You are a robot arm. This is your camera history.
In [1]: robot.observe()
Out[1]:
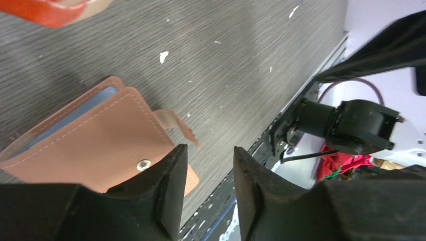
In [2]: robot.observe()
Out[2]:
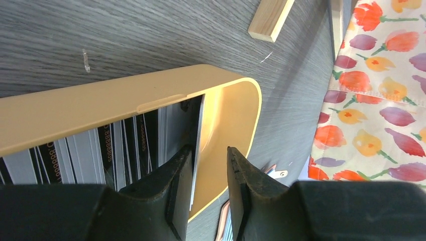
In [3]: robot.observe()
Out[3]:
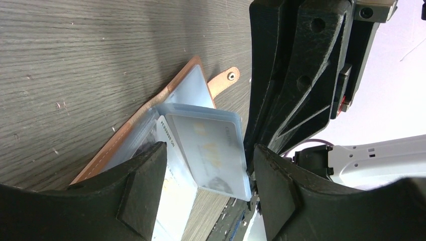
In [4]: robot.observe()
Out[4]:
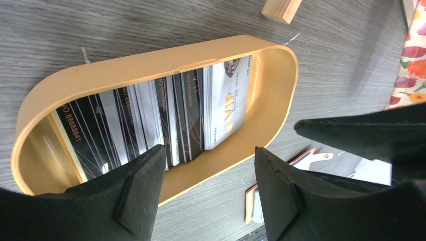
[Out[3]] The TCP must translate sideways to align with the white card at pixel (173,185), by 2.6 cm to the left.
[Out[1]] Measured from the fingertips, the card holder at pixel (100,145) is 6.7 cm away.
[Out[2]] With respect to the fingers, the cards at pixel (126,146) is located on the left.
